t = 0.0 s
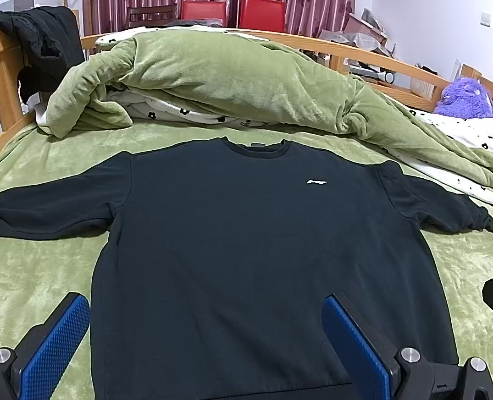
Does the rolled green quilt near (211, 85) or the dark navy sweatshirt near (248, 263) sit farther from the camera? the rolled green quilt
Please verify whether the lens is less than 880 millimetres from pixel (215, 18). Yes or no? no
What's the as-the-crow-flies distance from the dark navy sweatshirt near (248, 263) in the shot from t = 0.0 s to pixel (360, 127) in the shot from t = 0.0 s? 626 millimetres
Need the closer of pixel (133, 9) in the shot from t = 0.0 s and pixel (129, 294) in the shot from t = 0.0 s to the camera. pixel (129, 294) in the shot from t = 0.0 s
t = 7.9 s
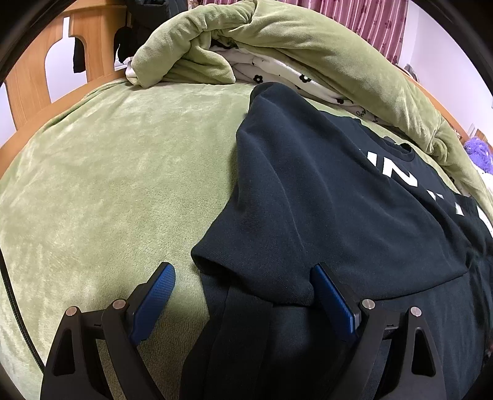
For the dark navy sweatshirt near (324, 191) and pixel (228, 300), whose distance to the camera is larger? the dark navy sweatshirt near (324, 191)
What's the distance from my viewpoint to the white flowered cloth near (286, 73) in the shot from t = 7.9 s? 340 millimetres
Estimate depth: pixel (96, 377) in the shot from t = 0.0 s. 222 millimetres
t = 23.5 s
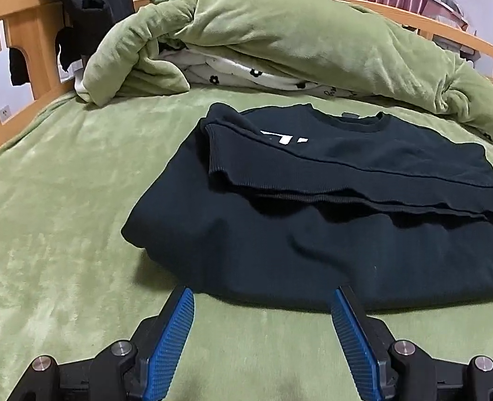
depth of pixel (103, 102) 603 millimetres
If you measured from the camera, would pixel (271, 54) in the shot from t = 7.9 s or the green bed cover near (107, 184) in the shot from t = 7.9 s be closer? the green bed cover near (107, 184) in the shot from t = 7.9 s
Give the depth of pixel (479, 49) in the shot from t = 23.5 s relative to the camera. 772 millimetres
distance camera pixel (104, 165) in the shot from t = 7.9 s 155 millimetres
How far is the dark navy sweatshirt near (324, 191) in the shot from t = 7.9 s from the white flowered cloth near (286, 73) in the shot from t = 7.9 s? 374 millimetres
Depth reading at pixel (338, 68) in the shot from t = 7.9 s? 277 millimetres
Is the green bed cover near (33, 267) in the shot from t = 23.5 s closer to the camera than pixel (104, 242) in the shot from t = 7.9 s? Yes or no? no
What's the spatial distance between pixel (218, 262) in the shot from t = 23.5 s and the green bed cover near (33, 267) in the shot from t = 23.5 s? 216 millimetres
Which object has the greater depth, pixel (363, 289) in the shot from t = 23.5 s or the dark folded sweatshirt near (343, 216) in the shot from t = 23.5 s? the dark folded sweatshirt near (343, 216) in the shot from t = 23.5 s
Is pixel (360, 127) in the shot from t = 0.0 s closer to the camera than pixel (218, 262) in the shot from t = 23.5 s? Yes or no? no
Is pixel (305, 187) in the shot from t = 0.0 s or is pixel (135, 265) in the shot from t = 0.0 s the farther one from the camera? pixel (305, 187) in the shot from t = 0.0 s
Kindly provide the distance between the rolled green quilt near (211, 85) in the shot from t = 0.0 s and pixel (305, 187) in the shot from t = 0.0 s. 362 millimetres
